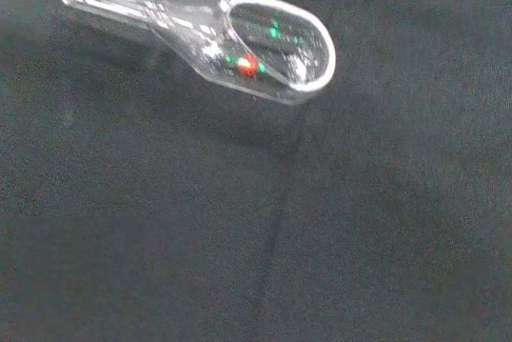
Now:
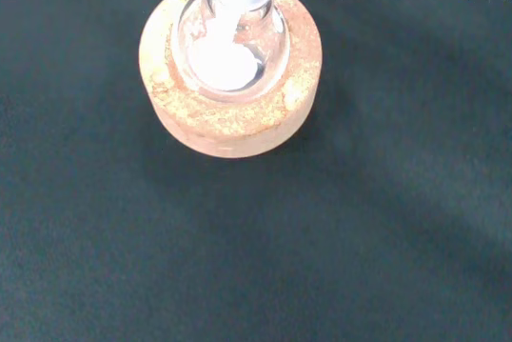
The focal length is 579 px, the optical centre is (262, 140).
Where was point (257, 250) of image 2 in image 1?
out of view
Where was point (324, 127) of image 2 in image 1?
out of view
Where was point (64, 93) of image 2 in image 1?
out of view
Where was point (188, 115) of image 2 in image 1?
out of view
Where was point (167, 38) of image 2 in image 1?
out of view
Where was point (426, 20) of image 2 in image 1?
out of view
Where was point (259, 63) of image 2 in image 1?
out of view
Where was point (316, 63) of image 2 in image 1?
out of view
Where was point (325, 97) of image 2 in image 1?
out of view
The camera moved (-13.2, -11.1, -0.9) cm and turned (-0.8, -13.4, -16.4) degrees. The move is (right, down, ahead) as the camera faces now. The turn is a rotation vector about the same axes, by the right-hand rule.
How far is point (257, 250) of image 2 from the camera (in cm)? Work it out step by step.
Match in image 1: out of view, so can't triangulate
Estimated depth ≈ 24.8 cm
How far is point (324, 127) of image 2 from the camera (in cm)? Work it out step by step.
Match in image 1: out of view, so can't triangulate
Estimated depth ≈ 26.9 cm
